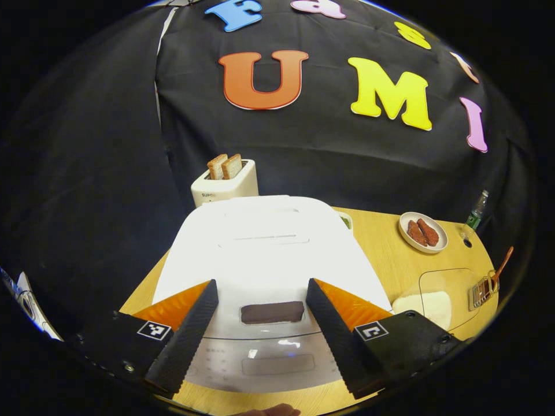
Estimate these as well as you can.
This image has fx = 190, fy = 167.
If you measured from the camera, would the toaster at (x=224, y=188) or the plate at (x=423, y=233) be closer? The nearer one is the toaster.
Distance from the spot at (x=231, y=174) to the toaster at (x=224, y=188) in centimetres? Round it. 7 centimetres
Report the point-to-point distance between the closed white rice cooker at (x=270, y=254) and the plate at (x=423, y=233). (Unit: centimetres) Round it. They're about 55 centimetres apart.
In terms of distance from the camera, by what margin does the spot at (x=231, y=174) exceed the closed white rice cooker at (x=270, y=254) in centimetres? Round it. 23 centimetres farther.
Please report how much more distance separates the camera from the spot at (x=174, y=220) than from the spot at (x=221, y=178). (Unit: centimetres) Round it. It's 31 centimetres deeper.
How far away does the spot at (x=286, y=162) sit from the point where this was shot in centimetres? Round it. That's 66 centimetres.
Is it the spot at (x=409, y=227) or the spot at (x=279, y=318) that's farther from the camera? I'd go with the spot at (x=409, y=227).
